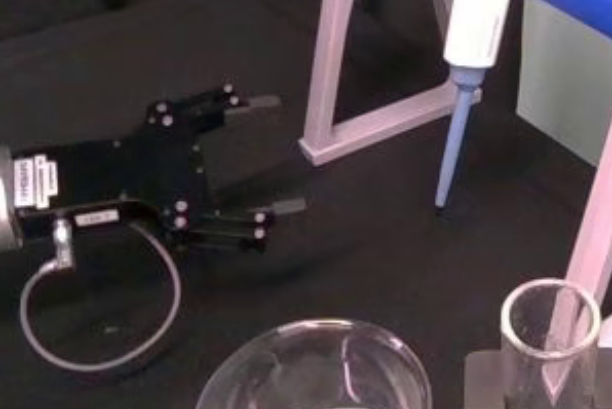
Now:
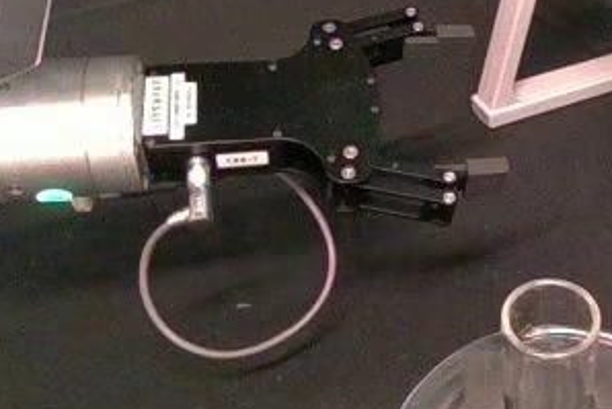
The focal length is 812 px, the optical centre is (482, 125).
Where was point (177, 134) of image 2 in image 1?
[43, 204]
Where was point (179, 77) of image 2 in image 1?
[41, 158]
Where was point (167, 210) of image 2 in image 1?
[39, 261]
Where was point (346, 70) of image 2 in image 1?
[175, 141]
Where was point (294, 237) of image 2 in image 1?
[149, 271]
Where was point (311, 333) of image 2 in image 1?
[163, 346]
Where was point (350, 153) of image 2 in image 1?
[180, 206]
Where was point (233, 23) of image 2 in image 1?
[91, 86]
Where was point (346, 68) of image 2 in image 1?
[175, 139]
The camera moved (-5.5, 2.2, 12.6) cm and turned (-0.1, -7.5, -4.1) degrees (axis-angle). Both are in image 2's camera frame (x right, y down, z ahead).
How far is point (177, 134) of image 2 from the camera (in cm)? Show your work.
Match in image 1: (43, 204)
Lens distortion: small
Without the rotation = (43, 204) rotated by (0.1, 7.5, 4.1) degrees = (168, 172)
Disparity in y = 172 - 134 = 38 px
Pixels from centre = 172 - 125 = 47 px
Depth = (focal length × move down - pixels from centre × move ahead) / disparity = (812 × 2.2 - 47 × 12.6) / 38 = (1786.4 - 592.2) / 38 = 1194.2 / 38 = 31.4 cm
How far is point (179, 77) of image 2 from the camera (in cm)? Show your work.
Match in image 1: (41, 158)
Lens distortion: small
Without the rotation = (41, 158) rotated by (0.1, 7.5, 4.1) degrees = (169, 129)
Disparity in y = 129 - 77 = 52 px
Pixels from centre = 129 - 125 = 4 px
Depth = (focal length × move down - pixels from centre × move ahead) / disparity = (812 × 2.2 - 4 × 12.6) / 52 = (1786.4 - 50.4) / 52 = 1736 / 52 = 33.4 cm
